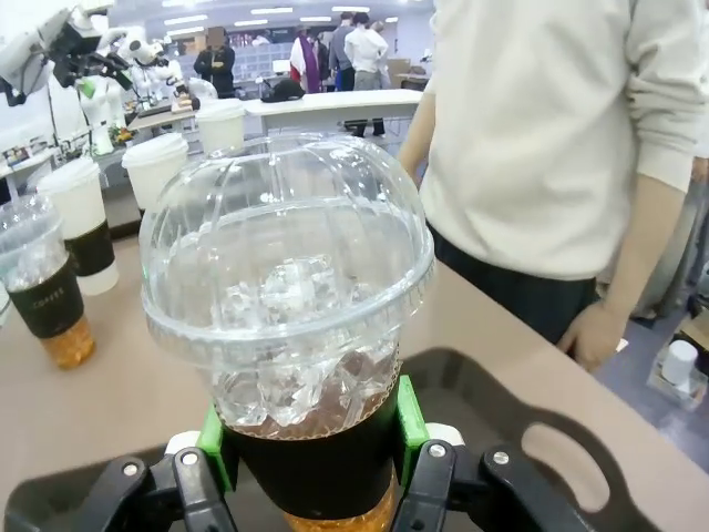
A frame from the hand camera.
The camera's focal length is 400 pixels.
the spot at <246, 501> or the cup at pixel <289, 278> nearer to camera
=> cup at pixel <289, 278>
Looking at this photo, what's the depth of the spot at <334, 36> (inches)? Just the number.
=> 187.2
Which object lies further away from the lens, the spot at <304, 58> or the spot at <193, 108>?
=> spot at <304, 58>
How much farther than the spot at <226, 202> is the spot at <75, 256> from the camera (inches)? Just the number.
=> 12.9
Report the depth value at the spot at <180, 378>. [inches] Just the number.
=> 13.2
